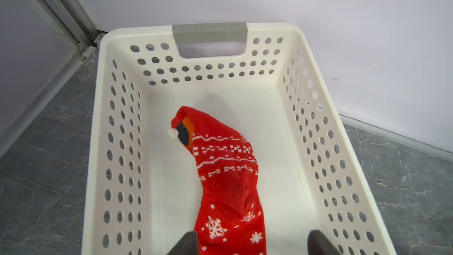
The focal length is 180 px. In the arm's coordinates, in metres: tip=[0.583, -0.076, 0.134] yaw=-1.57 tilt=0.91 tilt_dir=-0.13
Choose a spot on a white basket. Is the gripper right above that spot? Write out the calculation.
White basket: pixel (99, 123)
Where the gripper would land: (235, 236)
Offset right in the picture: about -0.113 m
Offset up in the picture: about 0.077 m
Picture right, in the arm's axes = (cos(yaw), sin(yaw)) = (cos(-1.57), sin(-1.57)) = (0.001, -1.000)
Picture up, in the arm's axes = (-sin(yaw), cos(yaw)) = (1.000, 0.001)
Move = offset right * picture right + offset up * picture up = -0.113 * (0.001, -1.000) + 0.077 * (1.000, 0.001) = (0.077, 0.113) m
Goal = tip + move = (0.583, -0.076) + (0.077, 0.113) = (0.660, 0.037) m
Distance to move = sqrt(0.077^2 + 0.113^2) = 0.137 m
Lined up (within 0.02 m)? 0.137 >= 0.02, so no
